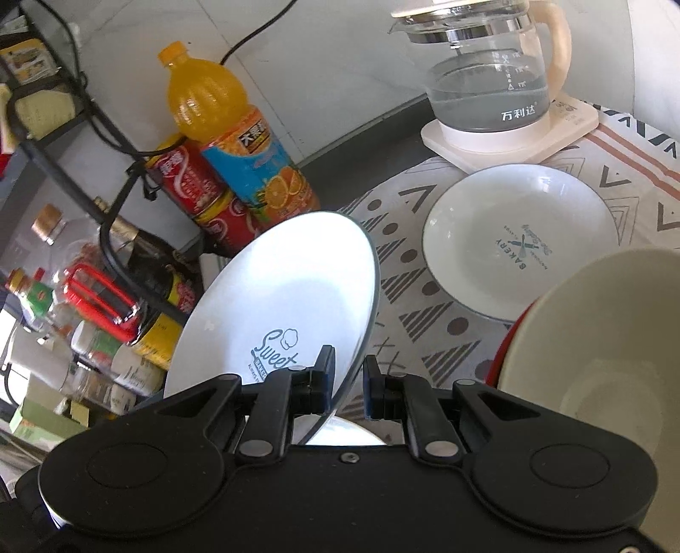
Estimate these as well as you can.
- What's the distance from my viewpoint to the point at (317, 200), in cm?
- 41.2 centimetres
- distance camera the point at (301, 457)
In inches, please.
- 2.1 inches
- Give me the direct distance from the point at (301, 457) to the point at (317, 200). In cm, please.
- 38.6 centimetres
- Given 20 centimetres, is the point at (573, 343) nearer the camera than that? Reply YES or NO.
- YES
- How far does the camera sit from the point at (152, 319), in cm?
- 26.8 centimetres
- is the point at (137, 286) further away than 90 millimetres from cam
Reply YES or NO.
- YES
